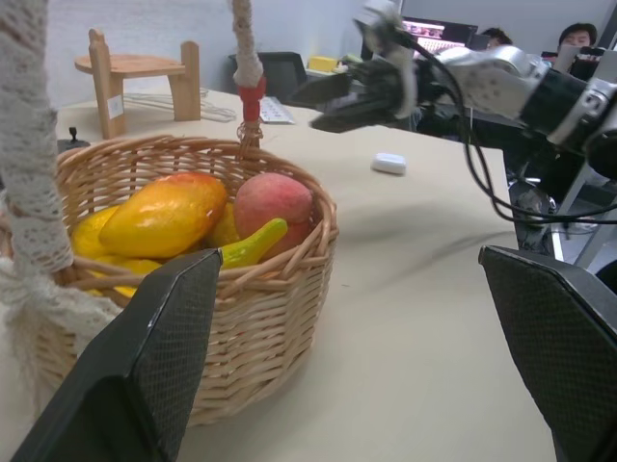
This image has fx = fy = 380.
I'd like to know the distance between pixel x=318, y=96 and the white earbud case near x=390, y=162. 24.3 centimeters
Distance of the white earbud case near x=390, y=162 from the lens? 59.0 centimeters
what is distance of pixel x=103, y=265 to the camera 16.1 centimeters
